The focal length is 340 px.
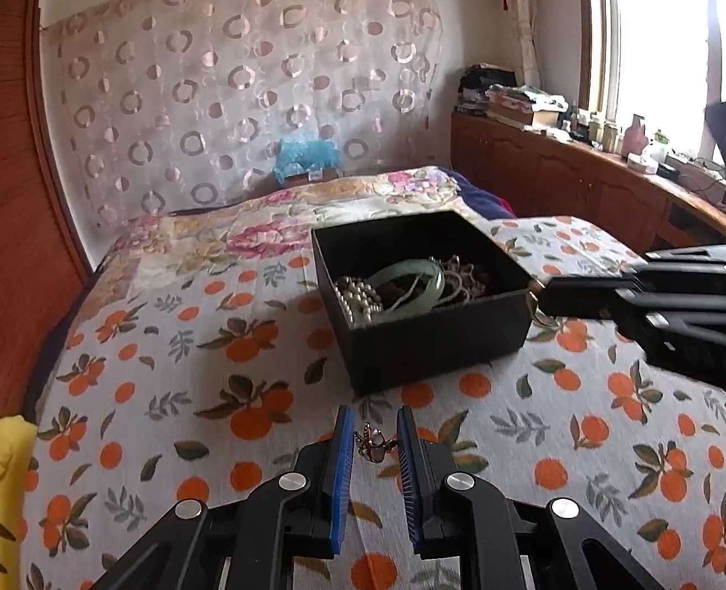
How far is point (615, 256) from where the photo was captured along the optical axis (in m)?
0.346

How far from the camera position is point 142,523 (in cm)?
13.2

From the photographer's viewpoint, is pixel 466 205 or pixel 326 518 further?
pixel 466 205

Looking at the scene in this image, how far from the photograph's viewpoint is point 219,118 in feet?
5.297

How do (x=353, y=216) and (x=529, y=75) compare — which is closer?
(x=353, y=216)

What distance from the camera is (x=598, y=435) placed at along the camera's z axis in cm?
16.4

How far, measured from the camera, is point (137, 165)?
5.122ft

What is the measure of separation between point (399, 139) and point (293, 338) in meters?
2.035

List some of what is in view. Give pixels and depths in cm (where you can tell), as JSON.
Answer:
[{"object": "bed", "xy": [210, 376], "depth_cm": 22.4}, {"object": "bangle", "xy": [410, 287]}]

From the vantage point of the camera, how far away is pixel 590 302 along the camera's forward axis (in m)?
0.135

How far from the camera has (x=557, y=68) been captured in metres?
1.457

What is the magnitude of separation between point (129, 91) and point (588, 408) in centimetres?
219.9

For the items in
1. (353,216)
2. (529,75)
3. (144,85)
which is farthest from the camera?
(529,75)

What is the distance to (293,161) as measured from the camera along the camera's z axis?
186.9 centimetres

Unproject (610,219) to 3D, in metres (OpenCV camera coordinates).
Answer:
(1.028, -0.351, 1.140)

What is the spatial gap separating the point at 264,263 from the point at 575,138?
69.33 inches

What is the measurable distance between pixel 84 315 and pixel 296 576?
90.6 cm

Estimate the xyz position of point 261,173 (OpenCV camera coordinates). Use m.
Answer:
(-0.604, -0.733, 1.892)
